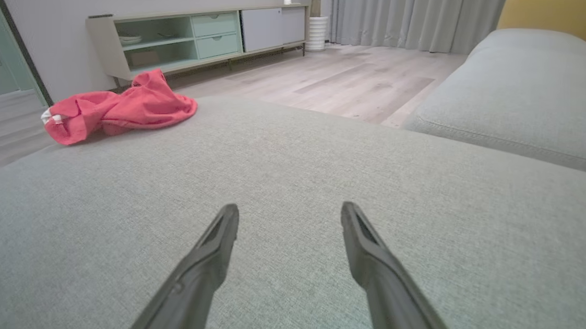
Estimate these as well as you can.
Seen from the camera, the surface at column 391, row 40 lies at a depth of 3.51 metres.
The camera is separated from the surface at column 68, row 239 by 0.22 metres.
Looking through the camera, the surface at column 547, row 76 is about 0.67 metres away.
